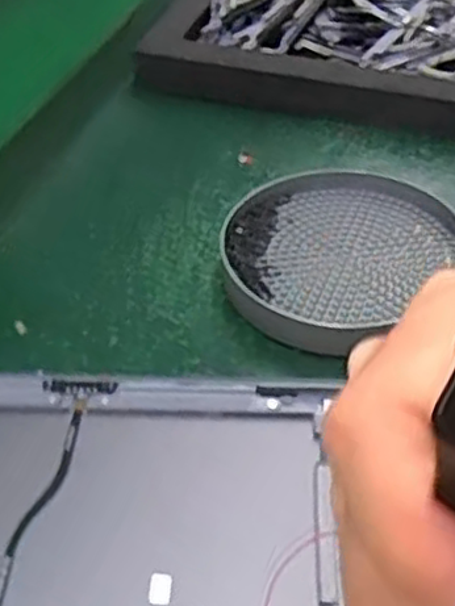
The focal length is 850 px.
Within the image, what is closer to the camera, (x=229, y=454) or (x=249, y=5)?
(x=229, y=454)

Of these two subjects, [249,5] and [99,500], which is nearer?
[99,500]

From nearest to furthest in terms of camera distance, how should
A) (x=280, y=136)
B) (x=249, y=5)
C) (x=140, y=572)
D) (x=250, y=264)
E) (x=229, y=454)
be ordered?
(x=140, y=572) < (x=229, y=454) < (x=250, y=264) < (x=280, y=136) < (x=249, y=5)

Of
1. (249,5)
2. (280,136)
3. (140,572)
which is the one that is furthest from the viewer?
(249,5)

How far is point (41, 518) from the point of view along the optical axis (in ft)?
0.923

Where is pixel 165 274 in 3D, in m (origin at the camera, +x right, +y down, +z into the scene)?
(-0.030, -0.014, 0.405)

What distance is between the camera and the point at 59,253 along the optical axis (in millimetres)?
414

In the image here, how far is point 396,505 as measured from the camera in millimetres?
131

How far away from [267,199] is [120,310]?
0.320 ft

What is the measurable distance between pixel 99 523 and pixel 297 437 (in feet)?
0.243

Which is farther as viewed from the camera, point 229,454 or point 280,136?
point 280,136

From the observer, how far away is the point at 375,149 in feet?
1.575

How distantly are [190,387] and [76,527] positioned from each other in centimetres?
6.5

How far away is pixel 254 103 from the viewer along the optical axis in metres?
0.507

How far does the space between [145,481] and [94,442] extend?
2.5 centimetres

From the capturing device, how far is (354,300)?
14.87 inches

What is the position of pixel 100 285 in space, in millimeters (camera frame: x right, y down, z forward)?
(-59, -8, 399)

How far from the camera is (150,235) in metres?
0.426

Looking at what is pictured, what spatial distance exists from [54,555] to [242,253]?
17.2 centimetres

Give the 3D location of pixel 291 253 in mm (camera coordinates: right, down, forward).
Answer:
(30, -24, 400)

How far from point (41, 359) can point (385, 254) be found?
6.49 inches

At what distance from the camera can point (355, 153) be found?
0.477 meters

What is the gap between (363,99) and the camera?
1.593 feet
